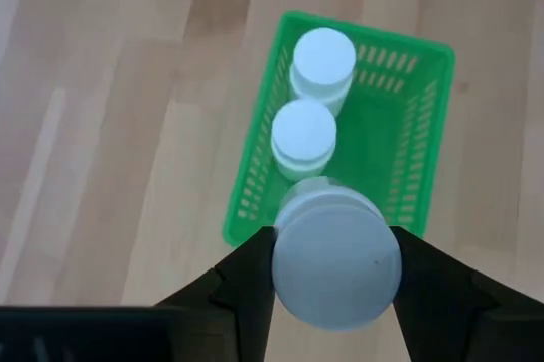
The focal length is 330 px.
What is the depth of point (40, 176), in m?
0.250
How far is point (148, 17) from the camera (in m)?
0.271
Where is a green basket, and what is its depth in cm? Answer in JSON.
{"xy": [391, 119], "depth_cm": 25.5}
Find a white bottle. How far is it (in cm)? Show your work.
Pixel: (321, 68)
Opposite edges: (293, 55), (351, 80)
Apparent size = √((351 − 293)² + (80 − 55)²) = 63 px
Actual size ≈ 3.6 cm
Distance = focal length × actual size ÷ apparent size = 330 × 3.6 ÷ 63 = 18.9 cm
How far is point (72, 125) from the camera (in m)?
0.256
